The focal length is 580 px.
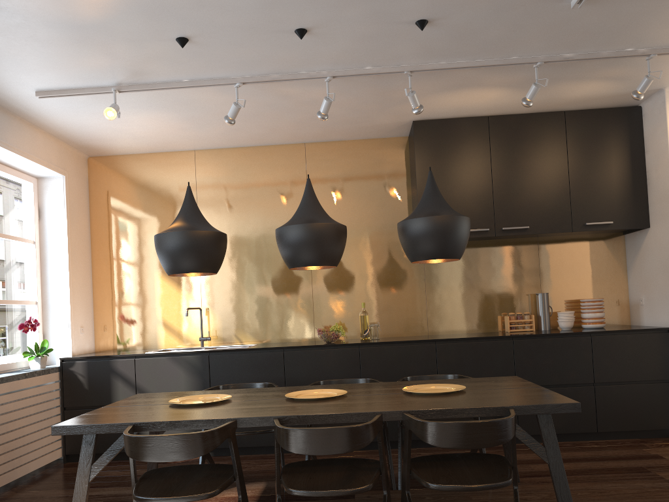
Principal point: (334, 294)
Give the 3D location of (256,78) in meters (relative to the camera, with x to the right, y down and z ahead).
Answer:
(-0.53, -1.47, 3.94)

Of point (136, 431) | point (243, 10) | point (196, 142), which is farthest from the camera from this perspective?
point (196, 142)

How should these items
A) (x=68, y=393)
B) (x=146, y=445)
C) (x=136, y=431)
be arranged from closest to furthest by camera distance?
(x=146, y=445) → (x=136, y=431) → (x=68, y=393)

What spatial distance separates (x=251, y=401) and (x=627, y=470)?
2548 mm

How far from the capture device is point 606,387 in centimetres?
468

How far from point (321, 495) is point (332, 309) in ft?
10.2

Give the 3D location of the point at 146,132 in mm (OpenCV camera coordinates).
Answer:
(-1630, -1401, 4995)

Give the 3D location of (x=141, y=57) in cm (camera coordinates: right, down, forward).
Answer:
(-120, -147, 358)

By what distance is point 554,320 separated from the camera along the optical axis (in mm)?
5400

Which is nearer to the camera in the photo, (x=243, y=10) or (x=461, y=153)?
(x=243, y=10)

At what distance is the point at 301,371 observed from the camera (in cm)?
479

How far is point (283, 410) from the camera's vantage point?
2883 mm

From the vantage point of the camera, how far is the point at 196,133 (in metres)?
5.10

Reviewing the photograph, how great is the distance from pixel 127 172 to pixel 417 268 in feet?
9.69

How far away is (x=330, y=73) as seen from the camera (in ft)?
12.9

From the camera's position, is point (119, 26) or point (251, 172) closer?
point (119, 26)

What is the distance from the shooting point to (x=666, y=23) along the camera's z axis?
349cm

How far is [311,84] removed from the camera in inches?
163

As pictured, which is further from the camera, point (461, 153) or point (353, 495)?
point (461, 153)

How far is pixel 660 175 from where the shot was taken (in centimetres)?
471

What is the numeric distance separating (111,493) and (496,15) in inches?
153

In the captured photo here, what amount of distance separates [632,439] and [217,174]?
171 inches

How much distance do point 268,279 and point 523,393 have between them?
10.1 ft
